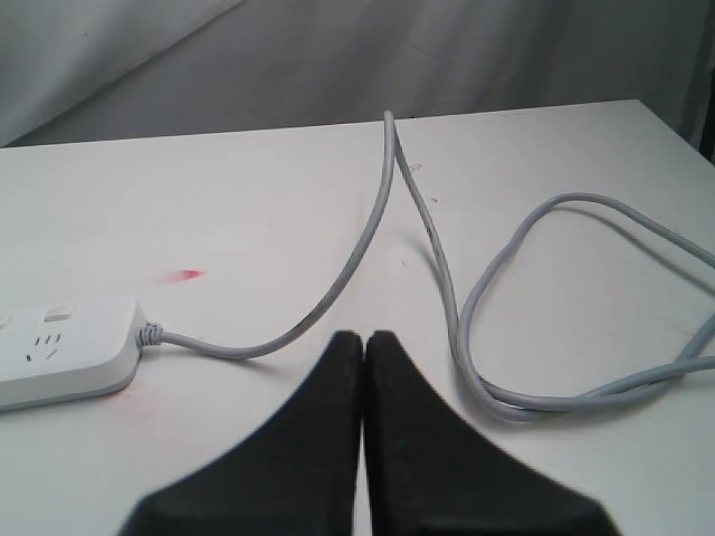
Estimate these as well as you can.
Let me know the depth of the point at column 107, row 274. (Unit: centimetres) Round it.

Around 46 centimetres.

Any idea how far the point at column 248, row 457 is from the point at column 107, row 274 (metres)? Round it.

~0.44 metres

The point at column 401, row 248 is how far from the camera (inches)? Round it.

18 inches, roughly.

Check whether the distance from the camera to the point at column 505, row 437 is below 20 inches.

yes

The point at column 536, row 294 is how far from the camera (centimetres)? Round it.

Looks like 40 centimetres.

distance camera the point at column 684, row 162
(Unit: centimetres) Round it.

Around 53 centimetres.

